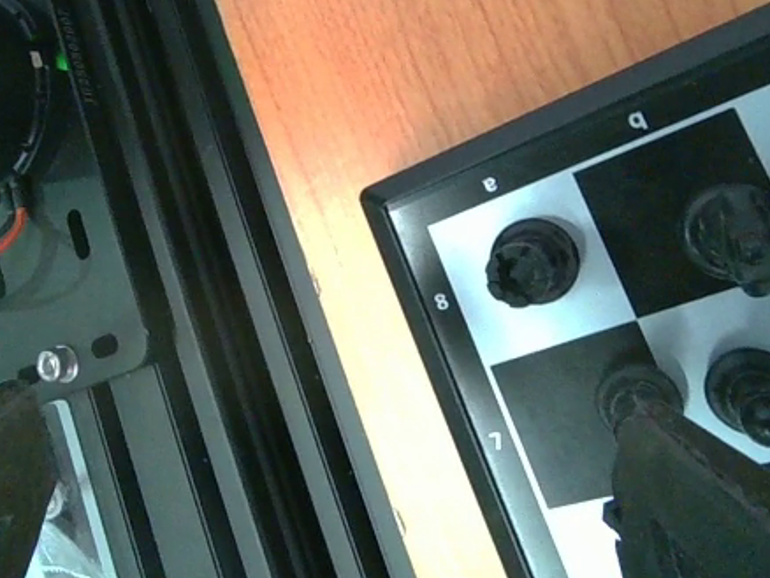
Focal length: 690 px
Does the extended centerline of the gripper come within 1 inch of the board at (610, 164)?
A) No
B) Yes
A
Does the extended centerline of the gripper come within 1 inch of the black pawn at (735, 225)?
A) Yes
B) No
B
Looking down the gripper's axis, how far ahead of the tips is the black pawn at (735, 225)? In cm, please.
2.2 centimetres.
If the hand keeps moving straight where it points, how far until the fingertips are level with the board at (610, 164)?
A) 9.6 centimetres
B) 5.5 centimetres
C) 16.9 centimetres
B
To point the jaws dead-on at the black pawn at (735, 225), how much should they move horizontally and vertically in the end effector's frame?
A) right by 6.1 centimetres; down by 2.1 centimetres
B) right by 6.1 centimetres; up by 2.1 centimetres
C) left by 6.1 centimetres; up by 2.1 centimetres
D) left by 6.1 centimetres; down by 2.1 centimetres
B
